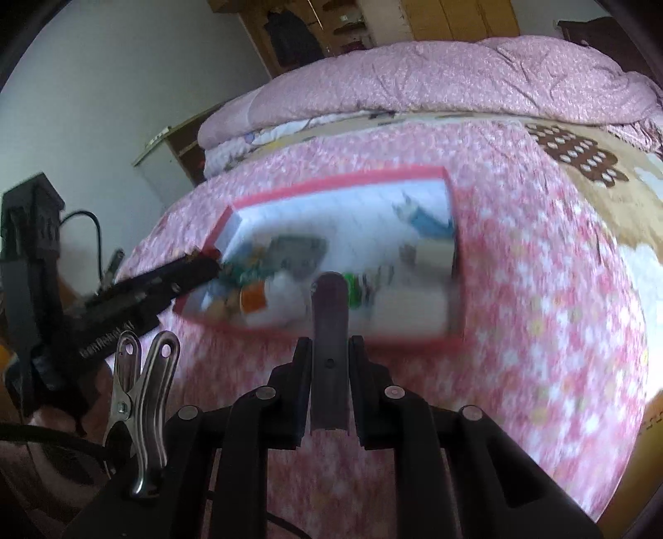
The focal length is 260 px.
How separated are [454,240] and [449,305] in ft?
0.162

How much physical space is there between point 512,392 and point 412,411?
0.387 feet

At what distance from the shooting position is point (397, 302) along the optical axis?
0.173 meters

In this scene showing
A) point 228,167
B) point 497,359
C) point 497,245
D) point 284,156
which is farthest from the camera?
point 228,167

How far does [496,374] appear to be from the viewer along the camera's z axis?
0.137 meters

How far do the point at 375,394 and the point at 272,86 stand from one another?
92.6 cm

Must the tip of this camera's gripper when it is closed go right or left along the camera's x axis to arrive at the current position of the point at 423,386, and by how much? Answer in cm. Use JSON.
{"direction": "right", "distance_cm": 6.1}

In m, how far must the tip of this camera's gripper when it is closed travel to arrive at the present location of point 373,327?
0.050

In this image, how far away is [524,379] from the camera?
12.5cm

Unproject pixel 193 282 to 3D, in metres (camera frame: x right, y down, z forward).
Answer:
(-0.089, 0.002, 0.147)

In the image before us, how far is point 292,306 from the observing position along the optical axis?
0.194 m

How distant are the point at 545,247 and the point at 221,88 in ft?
9.055

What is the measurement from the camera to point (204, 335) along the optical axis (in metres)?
0.250

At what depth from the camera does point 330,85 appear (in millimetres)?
569

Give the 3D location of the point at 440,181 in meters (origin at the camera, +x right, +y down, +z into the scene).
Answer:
(0.108, -0.097, 0.224)

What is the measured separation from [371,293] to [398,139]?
33.3 cm

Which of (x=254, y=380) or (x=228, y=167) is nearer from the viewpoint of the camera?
(x=254, y=380)

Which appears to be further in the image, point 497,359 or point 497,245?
point 497,245

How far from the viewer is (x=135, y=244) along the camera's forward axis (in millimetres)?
1226

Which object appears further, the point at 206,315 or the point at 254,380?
the point at 206,315

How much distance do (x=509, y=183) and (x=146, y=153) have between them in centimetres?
171.2

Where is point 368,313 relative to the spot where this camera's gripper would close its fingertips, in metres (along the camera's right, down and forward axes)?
(0.027, -0.010, 0.065)

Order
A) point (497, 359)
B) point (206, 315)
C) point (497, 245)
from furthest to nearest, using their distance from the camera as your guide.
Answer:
point (206, 315)
point (497, 245)
point (497, 359)

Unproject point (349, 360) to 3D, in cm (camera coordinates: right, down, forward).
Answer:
(0.7, 3.4, 10.2)

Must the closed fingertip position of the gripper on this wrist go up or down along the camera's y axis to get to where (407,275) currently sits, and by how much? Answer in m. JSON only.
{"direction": "up", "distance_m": 0.040}

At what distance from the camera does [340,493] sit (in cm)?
13.3

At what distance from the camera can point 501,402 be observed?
4.96 inches
